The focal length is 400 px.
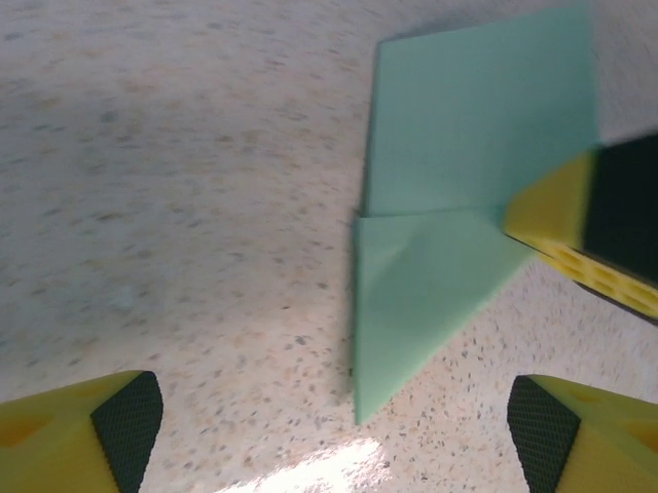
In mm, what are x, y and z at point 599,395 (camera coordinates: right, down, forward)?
(53, 29, 77)

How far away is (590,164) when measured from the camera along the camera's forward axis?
128 millimetres

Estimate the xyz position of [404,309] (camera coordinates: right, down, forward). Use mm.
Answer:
(35, 30, 187)

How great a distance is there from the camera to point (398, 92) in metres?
0.212

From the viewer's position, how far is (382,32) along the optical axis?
0.717 ft

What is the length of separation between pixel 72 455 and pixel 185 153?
0.405 feet

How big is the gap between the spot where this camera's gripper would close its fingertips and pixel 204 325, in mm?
83

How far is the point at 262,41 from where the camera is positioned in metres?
0.185

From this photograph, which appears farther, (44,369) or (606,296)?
(606,296)

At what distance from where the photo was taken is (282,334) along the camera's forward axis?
0.172 m

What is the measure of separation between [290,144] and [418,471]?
17.0 centimetres

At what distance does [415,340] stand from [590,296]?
6.63 inches

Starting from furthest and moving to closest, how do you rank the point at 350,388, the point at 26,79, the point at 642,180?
the point at 350,388, the point at 26,79, the point at 642,180

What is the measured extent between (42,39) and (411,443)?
231 millimetres

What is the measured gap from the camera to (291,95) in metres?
0.188

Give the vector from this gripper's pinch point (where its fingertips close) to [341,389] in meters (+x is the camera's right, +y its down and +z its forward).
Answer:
(0.005, 0.031, 0.089)

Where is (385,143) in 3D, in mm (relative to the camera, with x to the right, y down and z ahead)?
(29, -53, 206)

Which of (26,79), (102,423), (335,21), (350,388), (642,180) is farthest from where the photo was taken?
(335,21)

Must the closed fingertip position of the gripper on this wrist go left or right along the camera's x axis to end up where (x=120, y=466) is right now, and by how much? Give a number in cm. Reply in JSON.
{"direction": "left", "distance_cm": 4.2}

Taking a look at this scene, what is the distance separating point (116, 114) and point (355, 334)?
136mm

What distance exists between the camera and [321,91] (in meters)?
0.196

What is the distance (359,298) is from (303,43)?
0.127 m

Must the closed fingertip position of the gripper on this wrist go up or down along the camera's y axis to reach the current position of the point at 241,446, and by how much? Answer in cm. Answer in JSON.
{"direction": "down", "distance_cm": 4.6}

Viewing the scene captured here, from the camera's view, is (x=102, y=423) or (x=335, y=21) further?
(x=335, y=21)

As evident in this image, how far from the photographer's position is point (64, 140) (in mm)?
144

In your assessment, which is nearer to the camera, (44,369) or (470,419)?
(44,369)

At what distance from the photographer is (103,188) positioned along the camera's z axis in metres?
0.148
